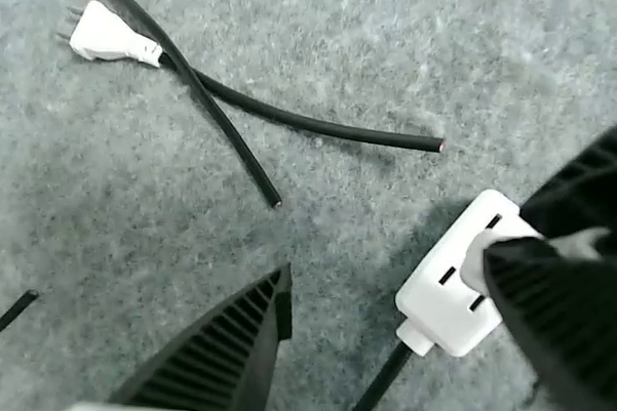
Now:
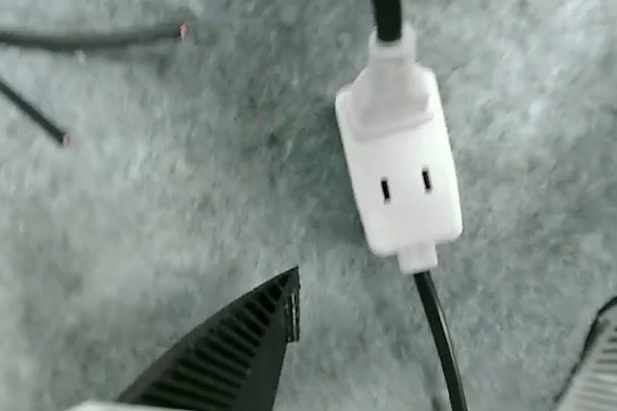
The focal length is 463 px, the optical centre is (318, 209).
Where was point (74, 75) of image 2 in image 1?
[305, 153]
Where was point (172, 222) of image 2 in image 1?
[347, 309]
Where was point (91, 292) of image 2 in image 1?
hidden
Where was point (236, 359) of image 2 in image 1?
on the gripper
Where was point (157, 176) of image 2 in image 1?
[348, 261]
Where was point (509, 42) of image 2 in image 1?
out of view
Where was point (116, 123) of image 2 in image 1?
[327, 203]
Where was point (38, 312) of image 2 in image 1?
hidden
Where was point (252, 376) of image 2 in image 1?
on the gripper
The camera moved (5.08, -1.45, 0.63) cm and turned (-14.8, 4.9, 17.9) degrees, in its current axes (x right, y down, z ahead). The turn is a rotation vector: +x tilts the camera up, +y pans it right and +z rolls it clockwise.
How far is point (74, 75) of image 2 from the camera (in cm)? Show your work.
Match in image 1: (305, 153)
Lens distortion: small
Corrected for the turn = (305, 153) rotated by (14.8, -4.9, -17.9) degrees = (226, 40)
Disparity in x = 226 - 74 = 152 px
Pixels from centre = 226 - 318 = -92 px
Depth = (focal length * move right - pixels from centre * move ahead) / disparity = (463 * 5.08 - (-92) * 0.63) / 152 = (2352.04 - (-57.96)) / 152 = 2410 / 152 = 15.9 cm
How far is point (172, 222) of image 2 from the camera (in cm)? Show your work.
Match in image 1: (347, 309)
Lens distortion: small
Corrected for the turn = (347, 309) rotated by (14.8, -4.9, -17.9) degrees = (318, 182)
Disparity in x = 318 - 172 = 146 px
Pixels from centre = 318 - 318 = 0 px
Depth = (focal length * move right - pixels from centre * move ahead) / disparity = (463 * 5.08 - 0 * 0.63) / 146 = (2352.04 - 0) / 146 = 2352.04 / 146 = 16.1 cm
